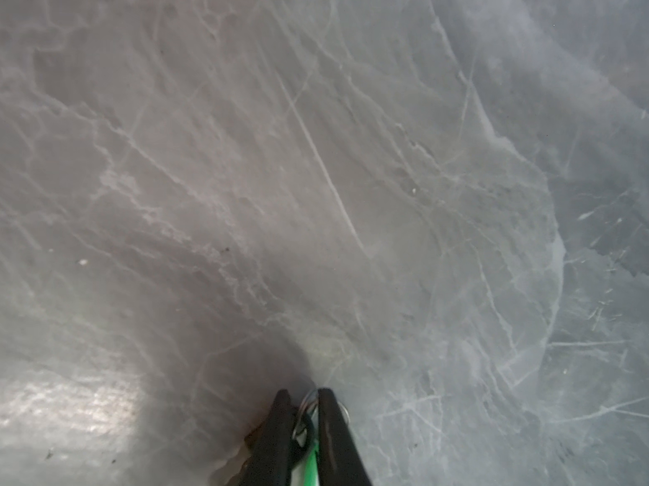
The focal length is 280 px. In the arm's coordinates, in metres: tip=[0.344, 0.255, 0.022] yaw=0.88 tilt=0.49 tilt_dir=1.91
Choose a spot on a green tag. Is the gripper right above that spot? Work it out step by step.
Green tag: pixel (310, 469)
Spot straight below the gripper: (294, 387)
Error right in the image ≈ 0.006 m
Error up in the image ≈ -0.030 m
Image right, in the arm's axes = (cos(yaw), sin(yaw)) = (cos(0.88), sin(0.88)) = (0.637, 0.771)
Image up, in the arm's axes = (-sin(yaw), cos(yaw)) = (-0.771, 0.637)
Move = error right × image right + error up × image up = 0.006 × (0.637, 0.771) + (-0.030) × (-0.771, 0.637) = (0.027, -0.014) m
Target = tip + move = (0.344, 0.255) + (0.027, -0.014) = (0.371, 0.241) m
Distance to move = √(0.027² + (-0.014)²) = 0.030 m
Lined up (within 0.02 m)? 0.030 ≥ 0.02, so no
